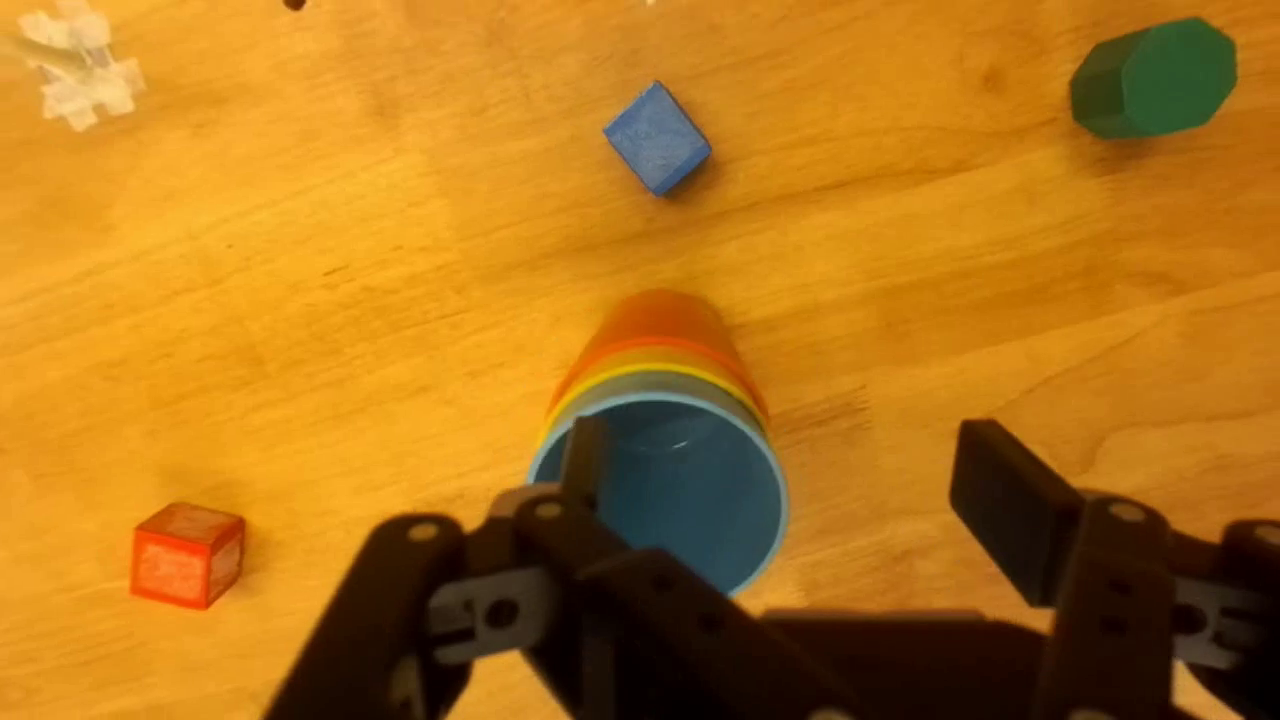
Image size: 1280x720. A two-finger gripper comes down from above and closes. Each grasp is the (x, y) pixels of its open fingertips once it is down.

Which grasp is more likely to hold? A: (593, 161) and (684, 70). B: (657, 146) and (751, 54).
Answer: A

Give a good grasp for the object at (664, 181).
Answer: [[612, 182], [708, 99]]

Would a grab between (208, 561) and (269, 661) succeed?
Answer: No

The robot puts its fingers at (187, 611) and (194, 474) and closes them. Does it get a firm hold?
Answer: Yes

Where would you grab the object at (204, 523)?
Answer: [[167, 493], [233, 597]]

